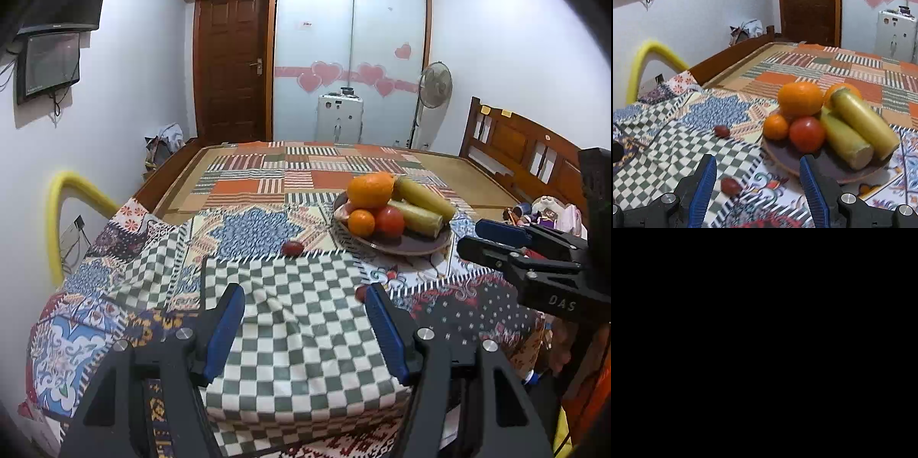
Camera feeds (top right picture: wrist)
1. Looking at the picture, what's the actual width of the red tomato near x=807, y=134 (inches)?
1.7
